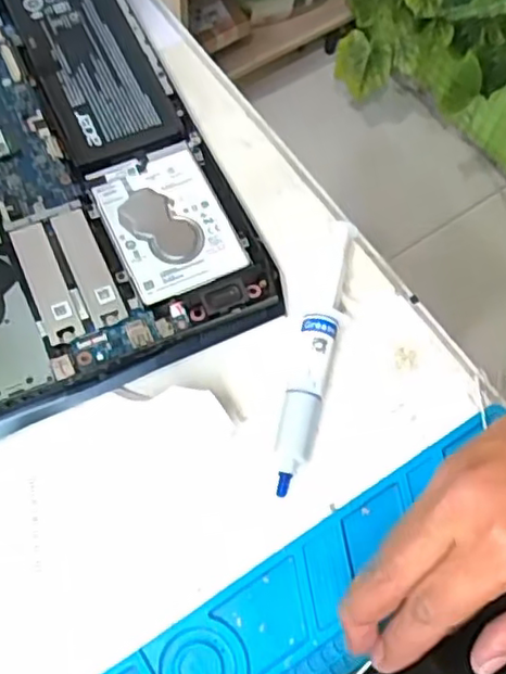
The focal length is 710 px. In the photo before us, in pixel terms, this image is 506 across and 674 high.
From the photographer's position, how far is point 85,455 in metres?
0.396

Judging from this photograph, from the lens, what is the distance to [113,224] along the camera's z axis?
0.433 m

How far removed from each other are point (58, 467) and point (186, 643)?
118 mm

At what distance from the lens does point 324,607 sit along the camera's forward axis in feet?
1.223

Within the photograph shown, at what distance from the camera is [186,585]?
37.8 cm

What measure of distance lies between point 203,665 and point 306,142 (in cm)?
117.9

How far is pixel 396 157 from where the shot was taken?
4.596ft

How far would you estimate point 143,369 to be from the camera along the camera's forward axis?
1.352 ft

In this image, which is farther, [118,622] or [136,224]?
[136,224]

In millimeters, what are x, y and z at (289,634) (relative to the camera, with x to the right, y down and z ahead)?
(19, 155, 367)

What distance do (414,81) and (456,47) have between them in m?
0.231

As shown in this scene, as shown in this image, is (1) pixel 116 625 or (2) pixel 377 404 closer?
(1) pixel 116 625

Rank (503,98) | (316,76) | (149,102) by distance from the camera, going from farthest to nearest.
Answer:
1. (316,76)
2. (503,98)
3. (149,102)

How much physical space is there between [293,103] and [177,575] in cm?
122.7

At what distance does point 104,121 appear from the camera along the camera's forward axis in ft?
1.509

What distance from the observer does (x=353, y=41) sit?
4.221 ft

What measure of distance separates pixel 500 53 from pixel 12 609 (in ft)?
3.452

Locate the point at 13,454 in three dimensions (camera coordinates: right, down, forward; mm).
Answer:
(-136, 67, 396)

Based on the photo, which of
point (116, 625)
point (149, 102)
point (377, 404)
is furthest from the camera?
point (149, 102)

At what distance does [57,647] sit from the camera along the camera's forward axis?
365mm

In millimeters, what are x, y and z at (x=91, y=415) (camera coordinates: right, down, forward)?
(-93, 45, 403)

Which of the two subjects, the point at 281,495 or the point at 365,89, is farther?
the point at 365,89

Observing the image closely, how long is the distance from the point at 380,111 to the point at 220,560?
122.9 cm
